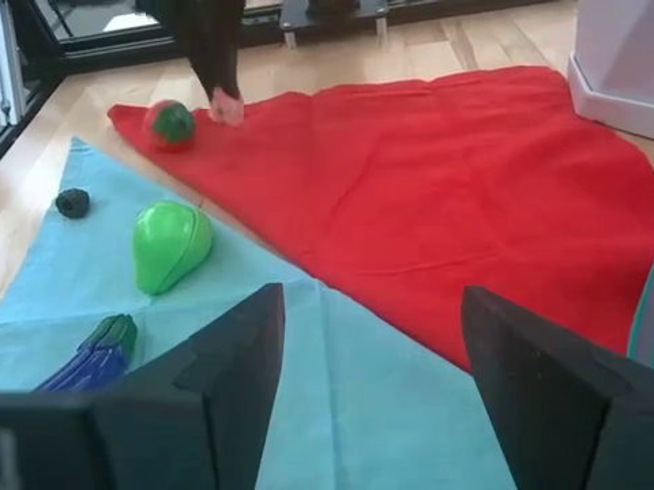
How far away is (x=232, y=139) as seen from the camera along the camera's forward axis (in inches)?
15.60

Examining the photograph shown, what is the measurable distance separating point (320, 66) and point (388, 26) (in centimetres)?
10.9

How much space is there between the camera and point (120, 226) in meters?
0.34

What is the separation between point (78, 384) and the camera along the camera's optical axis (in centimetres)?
22.3

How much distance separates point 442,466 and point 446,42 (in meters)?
0.43

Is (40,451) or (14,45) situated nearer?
(40,451)

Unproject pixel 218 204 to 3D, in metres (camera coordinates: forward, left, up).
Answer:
(0.341, 0.083, 0.031)

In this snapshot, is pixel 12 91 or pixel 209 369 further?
pixel 12 91

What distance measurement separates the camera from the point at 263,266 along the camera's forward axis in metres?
0.29

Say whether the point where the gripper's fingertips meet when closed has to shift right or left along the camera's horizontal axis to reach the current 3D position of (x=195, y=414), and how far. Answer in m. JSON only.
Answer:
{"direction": "left", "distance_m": 0.028}

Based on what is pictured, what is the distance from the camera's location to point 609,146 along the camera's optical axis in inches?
12.30

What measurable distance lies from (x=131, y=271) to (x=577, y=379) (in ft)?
0.98

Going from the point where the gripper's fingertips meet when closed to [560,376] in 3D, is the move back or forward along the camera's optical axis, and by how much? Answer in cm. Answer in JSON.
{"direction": "back", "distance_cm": 4.0}

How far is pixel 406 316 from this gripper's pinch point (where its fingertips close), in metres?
0.15

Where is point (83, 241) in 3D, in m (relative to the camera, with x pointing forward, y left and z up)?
(0.337, 0.185, 0.003)

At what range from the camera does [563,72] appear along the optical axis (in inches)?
15.70

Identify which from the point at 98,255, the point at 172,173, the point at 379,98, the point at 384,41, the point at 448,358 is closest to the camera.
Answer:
the point at 448,358

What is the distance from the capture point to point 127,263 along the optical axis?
12.35 inches

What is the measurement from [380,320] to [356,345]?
0.02 metres

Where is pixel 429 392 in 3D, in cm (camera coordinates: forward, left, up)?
(21.9, -5.1, -7.3)

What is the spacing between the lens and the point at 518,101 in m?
0.38

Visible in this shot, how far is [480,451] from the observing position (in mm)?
198

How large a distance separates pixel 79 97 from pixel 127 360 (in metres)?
0.41

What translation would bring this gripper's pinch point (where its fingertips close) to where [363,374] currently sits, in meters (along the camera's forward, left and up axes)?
(0.122, -0.007, -0.050)

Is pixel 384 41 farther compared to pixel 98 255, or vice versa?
pixel 384 41

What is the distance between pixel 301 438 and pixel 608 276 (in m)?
0.19

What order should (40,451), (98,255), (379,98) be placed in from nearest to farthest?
(40,451) < (98,255) < (379,98)
